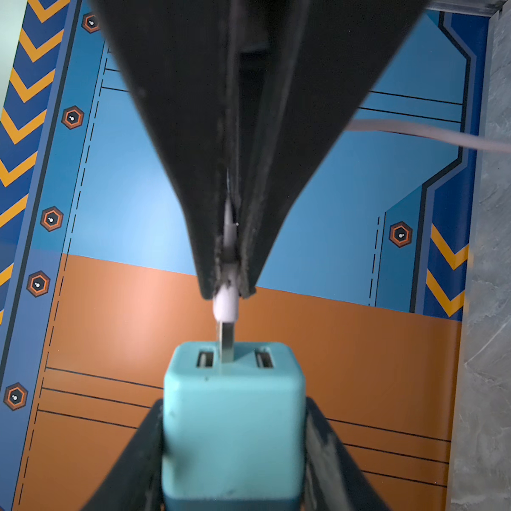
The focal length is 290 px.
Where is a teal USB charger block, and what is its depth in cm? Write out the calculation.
Pixel: (234, 407)
Edge pixels: (162, 426), (303, 427)
Apparent size = √((303 − 162)² + (427 − 426)²) = 141 px
True size ≈ 3.8 cm
Depth = focal length × true size ÷ apparent size = 290 × 3.8 ÷ 141 = 7.8 cm
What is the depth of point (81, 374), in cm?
53.3
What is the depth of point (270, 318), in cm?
53.8
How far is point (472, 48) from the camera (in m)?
0.577
